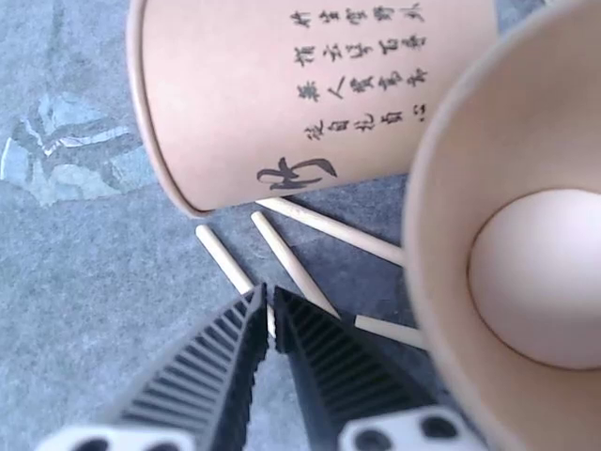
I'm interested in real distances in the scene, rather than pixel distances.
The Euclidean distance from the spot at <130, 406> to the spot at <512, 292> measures 11.5 centimeters.
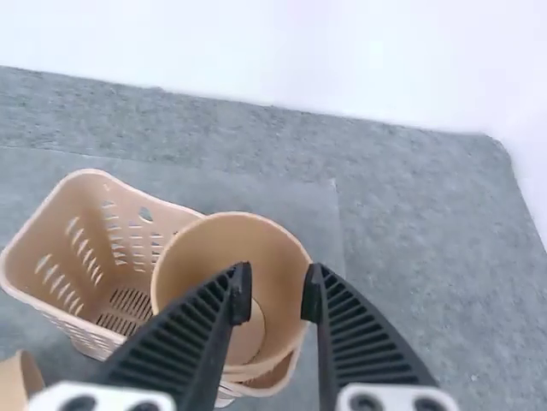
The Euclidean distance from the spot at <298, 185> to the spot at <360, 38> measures 17.4 centimeters.
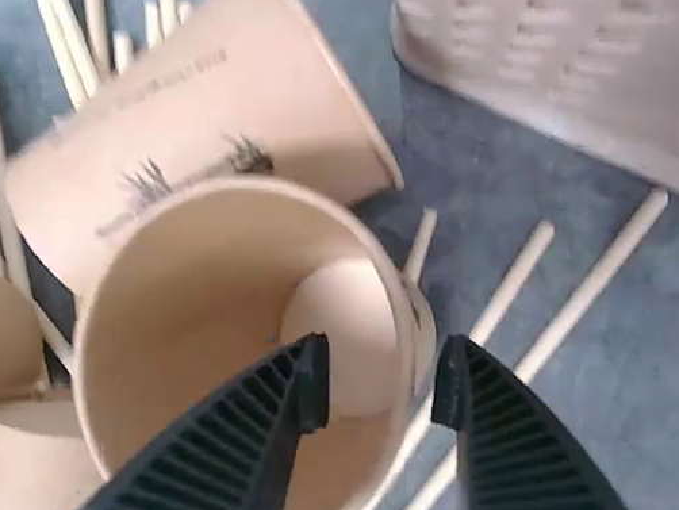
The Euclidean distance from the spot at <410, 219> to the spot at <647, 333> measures 8.6 centimeters.
